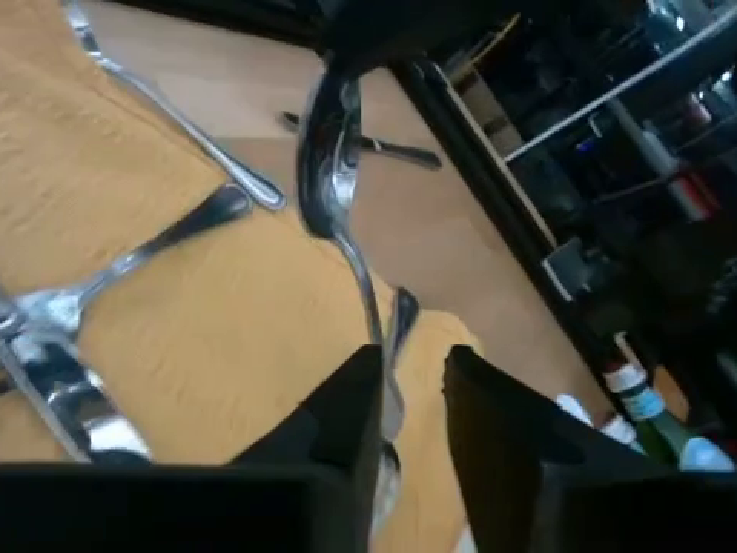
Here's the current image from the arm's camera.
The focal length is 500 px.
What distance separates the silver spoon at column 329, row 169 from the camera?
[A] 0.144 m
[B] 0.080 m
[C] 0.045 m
A
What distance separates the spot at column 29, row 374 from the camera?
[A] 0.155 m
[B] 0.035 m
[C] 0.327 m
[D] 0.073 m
A
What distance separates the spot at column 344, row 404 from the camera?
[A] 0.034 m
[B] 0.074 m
B
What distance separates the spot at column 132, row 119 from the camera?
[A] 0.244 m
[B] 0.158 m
A
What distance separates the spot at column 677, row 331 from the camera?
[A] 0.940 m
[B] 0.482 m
B
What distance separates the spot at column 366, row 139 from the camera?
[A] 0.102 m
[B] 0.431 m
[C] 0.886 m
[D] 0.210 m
B
